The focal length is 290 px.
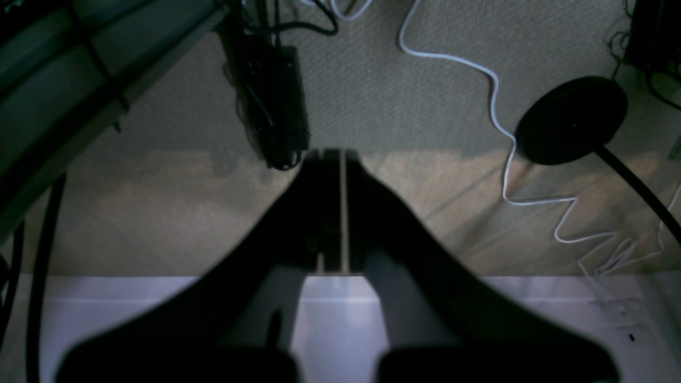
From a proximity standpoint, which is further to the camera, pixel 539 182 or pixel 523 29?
pixel 539 182

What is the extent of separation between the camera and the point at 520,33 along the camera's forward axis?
0.512 metres

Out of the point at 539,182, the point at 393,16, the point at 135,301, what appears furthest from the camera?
the point at 135,301

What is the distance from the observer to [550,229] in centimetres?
88.1

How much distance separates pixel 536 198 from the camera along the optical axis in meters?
0.789

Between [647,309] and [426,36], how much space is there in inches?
49.75

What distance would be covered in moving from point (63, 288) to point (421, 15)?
1.404 metres

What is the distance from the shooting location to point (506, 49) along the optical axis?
530 mm

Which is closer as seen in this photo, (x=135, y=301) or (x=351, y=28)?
(x=351, y=28)

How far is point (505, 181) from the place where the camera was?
2.439 feet

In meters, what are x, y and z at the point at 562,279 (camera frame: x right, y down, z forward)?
(0.810, 0.322, 1.062)

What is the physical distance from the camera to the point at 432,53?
52.7cm

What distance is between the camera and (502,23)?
0.500 meters

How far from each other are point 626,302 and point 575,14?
1.072 meters

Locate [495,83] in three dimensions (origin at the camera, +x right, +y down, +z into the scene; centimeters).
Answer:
(30.1, -21.2, 57.0)

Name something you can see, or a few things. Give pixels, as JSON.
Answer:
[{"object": "white cable", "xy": [495, 99]}]

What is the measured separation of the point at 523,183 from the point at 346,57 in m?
0.560

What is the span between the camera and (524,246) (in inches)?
36.65
